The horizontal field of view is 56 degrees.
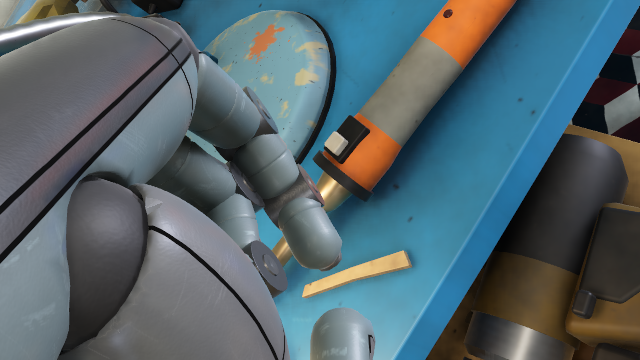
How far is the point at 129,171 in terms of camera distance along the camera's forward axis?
0.327 ft

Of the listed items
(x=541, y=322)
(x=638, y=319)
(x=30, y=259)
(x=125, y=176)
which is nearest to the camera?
(x=30, y=259)

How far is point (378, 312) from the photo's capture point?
10.18 inches

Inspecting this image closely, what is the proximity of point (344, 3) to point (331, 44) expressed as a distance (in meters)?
0.030

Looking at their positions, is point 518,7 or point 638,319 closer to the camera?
point 638,319

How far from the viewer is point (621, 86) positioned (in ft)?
3.366

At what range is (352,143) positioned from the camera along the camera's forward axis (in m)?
0.264

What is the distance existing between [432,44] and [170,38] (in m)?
0.158

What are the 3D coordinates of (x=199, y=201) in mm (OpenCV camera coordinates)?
(-37, 7, 182)

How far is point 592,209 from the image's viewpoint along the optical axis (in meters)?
0.273

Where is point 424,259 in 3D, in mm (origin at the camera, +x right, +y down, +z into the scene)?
(44, 34, 254)

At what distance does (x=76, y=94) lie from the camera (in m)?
0.095

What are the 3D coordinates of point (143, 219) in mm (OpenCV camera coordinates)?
(-27, 6, 91)

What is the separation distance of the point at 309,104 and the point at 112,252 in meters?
0.249

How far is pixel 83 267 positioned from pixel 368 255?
7.94 inches

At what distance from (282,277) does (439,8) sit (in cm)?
19.0

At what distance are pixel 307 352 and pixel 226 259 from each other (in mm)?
191

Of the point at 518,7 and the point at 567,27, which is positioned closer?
the point at 567,27

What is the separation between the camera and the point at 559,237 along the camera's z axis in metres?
0.271

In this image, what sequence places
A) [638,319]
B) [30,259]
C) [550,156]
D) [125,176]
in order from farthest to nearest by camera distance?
[550,156] → [638,319] → [125,176] → [30,259]

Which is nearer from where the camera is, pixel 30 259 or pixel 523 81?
pixel 30 259

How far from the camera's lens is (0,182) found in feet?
0.242

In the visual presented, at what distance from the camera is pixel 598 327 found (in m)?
0.251
